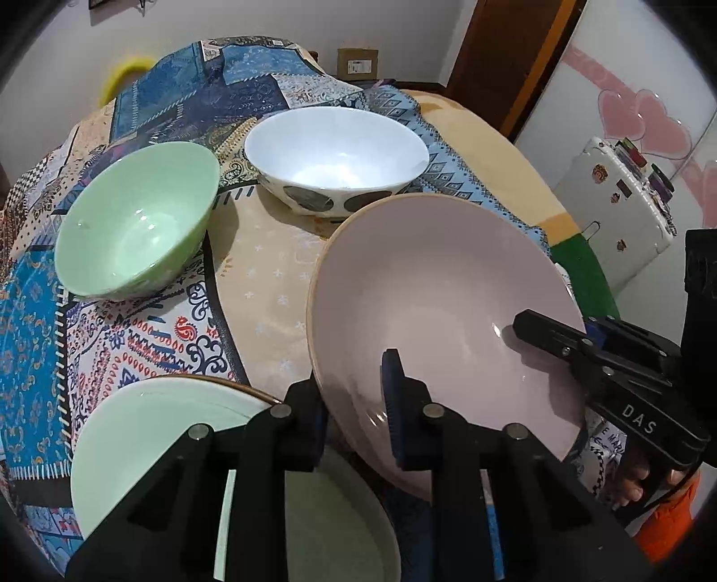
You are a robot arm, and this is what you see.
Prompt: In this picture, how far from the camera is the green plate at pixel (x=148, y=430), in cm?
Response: 9.9 cm

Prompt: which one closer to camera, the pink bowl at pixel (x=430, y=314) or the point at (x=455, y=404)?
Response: The point at (x=455, y=404)

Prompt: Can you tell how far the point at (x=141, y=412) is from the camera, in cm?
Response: 9.9 cm

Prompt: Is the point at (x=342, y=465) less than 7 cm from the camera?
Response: Nope

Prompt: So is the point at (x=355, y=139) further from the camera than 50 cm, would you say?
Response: Nope

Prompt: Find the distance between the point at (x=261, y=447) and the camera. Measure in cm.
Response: 6.1 cm

